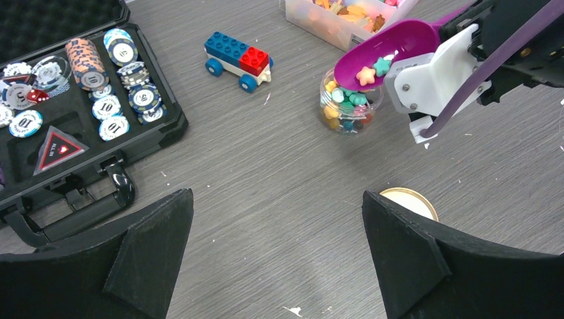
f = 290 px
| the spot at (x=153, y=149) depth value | 397 millimetres. |
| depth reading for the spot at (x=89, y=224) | 354 millimetres. |
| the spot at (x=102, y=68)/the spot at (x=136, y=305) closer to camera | The spot at (x=136, y=305). |
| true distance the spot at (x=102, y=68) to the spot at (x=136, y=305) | 408 millimetres. |
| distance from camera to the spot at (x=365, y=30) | 416 millimetres. |
